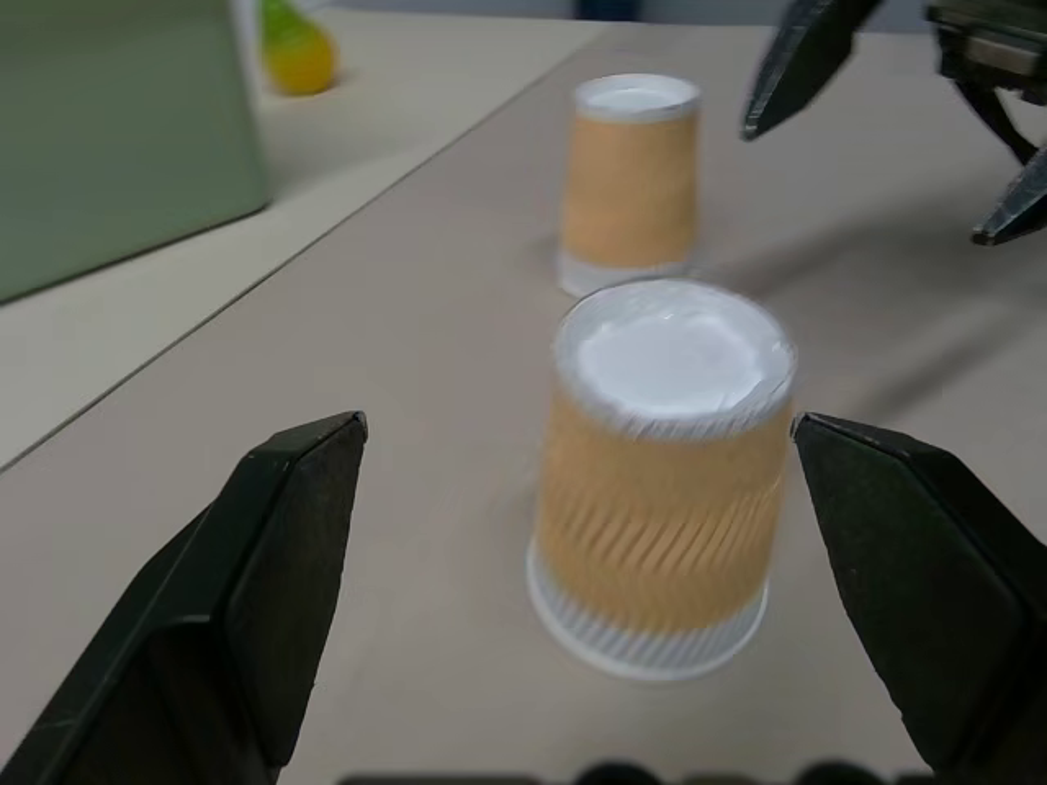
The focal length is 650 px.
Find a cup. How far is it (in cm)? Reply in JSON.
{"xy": [661, 491], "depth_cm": 15.1}
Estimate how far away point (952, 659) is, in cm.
6.7
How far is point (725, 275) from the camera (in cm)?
32.5
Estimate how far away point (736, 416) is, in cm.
14.2
